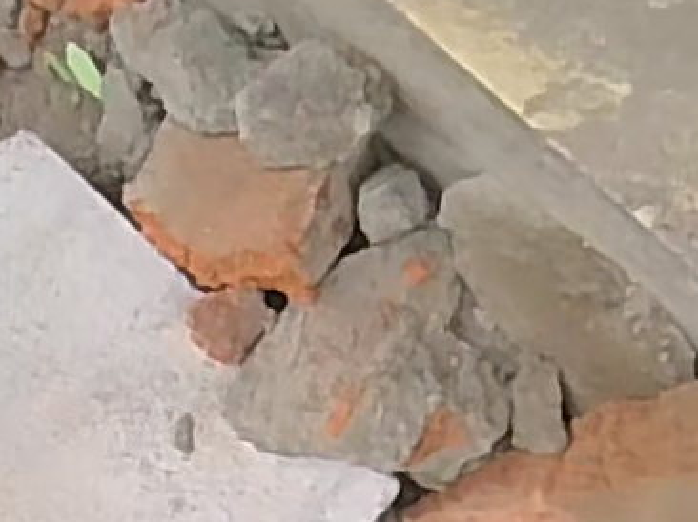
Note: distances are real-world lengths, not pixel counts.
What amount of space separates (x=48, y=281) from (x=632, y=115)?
11.29 inches

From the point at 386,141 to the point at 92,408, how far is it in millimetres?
201

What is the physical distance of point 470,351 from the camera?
61.8 cm

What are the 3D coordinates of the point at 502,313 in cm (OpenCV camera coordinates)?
(7.6, 2.6, 63.2)

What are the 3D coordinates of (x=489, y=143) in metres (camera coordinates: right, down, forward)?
(0.063, -0.053, 0.579)

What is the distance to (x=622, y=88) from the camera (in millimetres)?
556

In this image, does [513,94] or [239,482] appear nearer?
[513,94]

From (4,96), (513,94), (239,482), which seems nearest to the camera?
(513,94)

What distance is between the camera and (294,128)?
586mm

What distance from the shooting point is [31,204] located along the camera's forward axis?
2.050ft

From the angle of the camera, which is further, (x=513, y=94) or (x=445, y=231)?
(x=445, y=231)

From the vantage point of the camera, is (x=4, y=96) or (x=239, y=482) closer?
(x=239, y=482)

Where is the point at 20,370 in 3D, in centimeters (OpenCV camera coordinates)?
(-16.2, 5.4, 61.4)

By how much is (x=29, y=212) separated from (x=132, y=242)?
0.174 ft

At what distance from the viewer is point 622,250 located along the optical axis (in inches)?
22.46

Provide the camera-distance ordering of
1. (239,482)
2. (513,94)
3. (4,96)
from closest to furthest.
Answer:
(513,94)
(239,482)
(4,96)

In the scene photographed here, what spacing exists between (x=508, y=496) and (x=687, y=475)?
0.120 meters

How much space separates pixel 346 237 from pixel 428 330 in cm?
6.1

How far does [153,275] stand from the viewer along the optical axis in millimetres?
622

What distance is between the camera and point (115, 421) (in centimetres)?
61.2

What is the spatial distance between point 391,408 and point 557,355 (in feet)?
0.313

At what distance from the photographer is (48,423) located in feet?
2.003

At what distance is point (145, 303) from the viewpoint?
62.0cm
